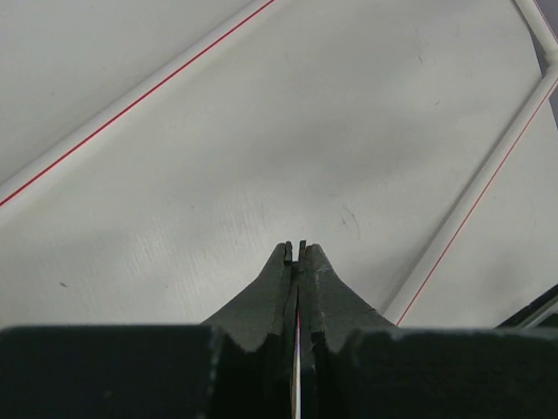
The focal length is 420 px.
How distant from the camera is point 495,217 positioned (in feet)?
2.015

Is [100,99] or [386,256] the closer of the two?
[100,99]

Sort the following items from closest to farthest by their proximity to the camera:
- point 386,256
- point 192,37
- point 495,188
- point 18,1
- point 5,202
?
point 5,202 < point 18,1 < point 192,37 < point 386,256 < point 495,188

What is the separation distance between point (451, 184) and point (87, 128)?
0.465m

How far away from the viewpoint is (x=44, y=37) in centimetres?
39.1

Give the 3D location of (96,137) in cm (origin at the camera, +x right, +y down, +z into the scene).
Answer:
(-16.3, -6.4, 38.0)

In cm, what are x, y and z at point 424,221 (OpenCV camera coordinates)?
(19.8, 1.7, 55.6)

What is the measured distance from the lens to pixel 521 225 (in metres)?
0.637

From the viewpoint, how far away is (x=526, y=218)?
643 millimetres

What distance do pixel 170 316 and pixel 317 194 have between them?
0.209 metres

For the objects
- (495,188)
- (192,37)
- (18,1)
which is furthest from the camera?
(495,188)

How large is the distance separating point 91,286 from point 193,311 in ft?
0.318

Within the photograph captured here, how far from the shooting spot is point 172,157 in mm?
428

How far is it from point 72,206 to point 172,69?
0.162 m

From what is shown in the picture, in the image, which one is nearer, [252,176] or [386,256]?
[252,176]

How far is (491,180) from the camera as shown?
61.8 cm

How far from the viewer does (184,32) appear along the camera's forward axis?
443mm

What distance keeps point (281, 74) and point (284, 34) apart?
0.168ft

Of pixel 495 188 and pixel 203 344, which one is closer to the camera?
pixel 203 344

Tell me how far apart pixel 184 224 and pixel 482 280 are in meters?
0.433

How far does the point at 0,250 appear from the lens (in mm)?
363

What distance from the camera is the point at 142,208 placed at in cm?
41.2

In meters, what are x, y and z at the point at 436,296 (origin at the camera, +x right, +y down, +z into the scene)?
(0.213, 0.117, 0.552)
